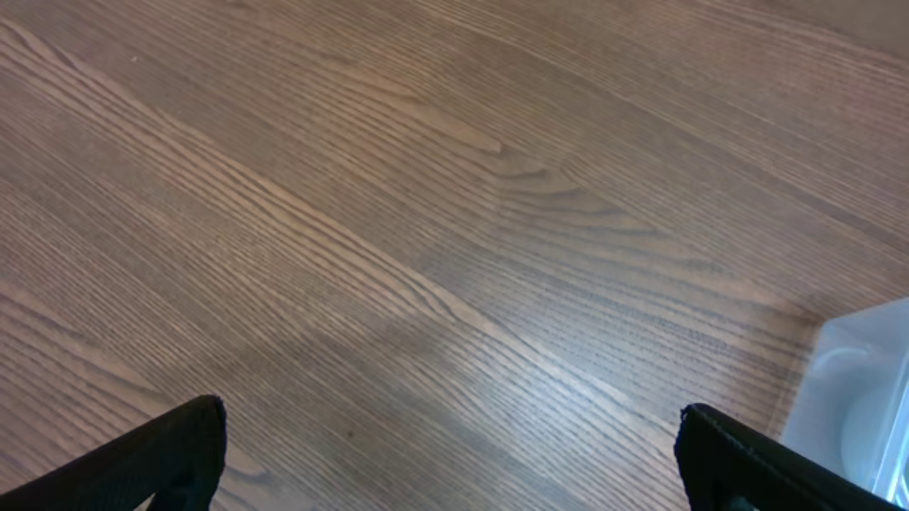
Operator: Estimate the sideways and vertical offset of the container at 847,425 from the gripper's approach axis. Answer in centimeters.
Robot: 25.8 right, then 16.0 down
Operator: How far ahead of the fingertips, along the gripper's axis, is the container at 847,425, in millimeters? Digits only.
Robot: 151
